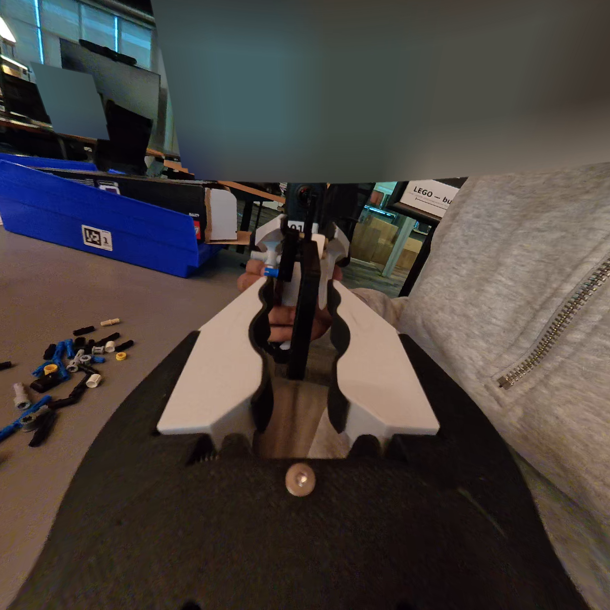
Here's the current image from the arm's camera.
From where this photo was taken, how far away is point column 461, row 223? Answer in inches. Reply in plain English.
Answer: Somewhere near 8.7 in.
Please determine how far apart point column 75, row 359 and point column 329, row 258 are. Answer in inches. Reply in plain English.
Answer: My estimate is 8.8 in.
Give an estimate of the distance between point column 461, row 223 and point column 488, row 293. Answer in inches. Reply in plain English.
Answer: Around 3.4 in.
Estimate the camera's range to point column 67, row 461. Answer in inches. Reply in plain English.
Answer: It's roughly 6.1 in from the lens.
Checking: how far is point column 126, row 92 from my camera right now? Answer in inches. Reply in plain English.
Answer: I'd estimate 184.9 in.
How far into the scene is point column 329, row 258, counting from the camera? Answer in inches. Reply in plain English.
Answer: Approximately 7.3 in.
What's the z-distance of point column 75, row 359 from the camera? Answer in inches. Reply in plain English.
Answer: Depth: 8.4 in.
